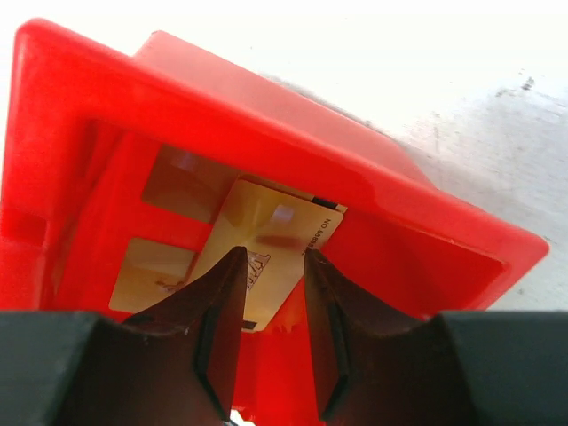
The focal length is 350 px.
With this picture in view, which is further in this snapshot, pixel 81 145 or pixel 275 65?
pixel 275 65

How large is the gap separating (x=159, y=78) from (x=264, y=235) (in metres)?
0.099

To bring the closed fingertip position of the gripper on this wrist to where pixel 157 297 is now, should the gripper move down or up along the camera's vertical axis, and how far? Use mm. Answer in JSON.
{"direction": "down", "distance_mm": 25}

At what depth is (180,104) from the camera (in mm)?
68

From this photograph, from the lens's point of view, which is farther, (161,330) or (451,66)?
(451,66)

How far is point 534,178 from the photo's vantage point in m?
0.132

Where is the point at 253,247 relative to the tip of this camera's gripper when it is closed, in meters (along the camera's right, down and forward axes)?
(-0.010, -0.002, 0.012)

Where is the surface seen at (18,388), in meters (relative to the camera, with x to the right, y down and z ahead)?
(-0.022, 0.015, 0.029)

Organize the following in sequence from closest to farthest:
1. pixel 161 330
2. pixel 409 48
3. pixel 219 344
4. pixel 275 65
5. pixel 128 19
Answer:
pixel 161 330, pixel 219 344, pixel 409 48, pixel 275 65, pixel 128 19

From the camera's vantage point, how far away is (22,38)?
0.062 m

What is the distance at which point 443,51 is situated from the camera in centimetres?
13.5

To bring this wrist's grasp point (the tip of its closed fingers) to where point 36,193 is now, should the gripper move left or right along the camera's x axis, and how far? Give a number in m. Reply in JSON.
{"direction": "left", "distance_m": 0.054}

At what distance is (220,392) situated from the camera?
8.9cm

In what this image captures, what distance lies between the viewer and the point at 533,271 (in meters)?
0.141

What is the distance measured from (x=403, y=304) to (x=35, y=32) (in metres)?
0.129

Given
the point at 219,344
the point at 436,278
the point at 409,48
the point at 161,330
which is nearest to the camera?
the point at 161,330

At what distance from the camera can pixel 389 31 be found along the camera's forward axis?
14.2cm

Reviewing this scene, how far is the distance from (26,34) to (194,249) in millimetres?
114

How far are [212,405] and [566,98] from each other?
15.0cm

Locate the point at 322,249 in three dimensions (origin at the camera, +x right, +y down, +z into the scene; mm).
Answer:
(19, 18, 167)

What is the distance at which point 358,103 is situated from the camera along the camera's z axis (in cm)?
15.5

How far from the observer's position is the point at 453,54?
13.4 centimetres

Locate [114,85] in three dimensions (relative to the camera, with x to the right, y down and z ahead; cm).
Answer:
(-3.2, -2.4, 6.6)

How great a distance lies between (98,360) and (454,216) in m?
0.085

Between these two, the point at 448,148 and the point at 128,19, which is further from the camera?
the point at 128,19

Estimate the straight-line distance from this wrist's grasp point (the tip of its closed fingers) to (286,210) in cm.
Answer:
2.0
